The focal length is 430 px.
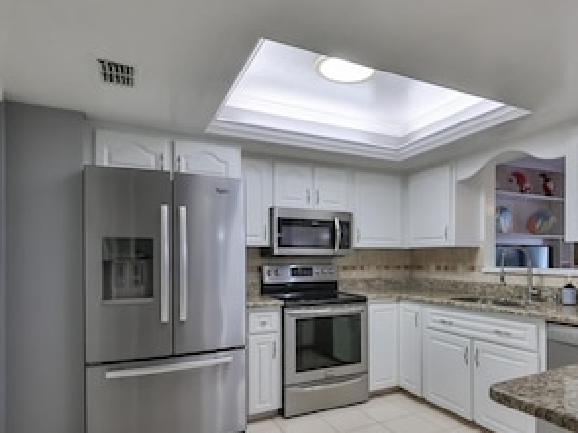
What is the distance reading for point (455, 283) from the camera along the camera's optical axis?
3.63 m

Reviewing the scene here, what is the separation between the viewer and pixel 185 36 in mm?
1818

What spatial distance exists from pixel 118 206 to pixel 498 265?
281cm

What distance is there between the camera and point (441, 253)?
3.85 m

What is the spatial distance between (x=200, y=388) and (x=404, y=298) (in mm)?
1747

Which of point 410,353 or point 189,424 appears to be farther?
point 410,353

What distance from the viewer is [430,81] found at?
207 cm

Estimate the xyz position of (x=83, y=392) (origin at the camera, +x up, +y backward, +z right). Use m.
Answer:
(-1.01, -2.56, -1.11)

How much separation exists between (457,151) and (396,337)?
1628mm

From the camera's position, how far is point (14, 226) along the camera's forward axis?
2552mm

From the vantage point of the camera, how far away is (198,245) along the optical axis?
9.03 ft

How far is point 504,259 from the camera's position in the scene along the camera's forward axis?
3.32 m

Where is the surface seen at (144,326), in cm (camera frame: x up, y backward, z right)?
(-65, -261, -79)

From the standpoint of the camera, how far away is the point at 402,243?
13.0 feet

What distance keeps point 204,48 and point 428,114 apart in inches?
74.9

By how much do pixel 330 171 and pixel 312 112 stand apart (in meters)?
0.65

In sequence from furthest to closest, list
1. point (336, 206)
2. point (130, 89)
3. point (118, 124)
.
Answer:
point (336, 206)
point (118, 124)
point (130, 89)

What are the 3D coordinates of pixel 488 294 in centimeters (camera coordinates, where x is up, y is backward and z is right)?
(-65, -327, 168)

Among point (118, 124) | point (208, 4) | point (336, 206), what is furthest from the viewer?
point (336, 206)

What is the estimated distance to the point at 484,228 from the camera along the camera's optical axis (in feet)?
11.2

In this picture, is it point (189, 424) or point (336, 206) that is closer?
point (189, 424)

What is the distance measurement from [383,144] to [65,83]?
2126 mm

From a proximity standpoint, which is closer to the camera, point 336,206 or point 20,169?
point 20,169
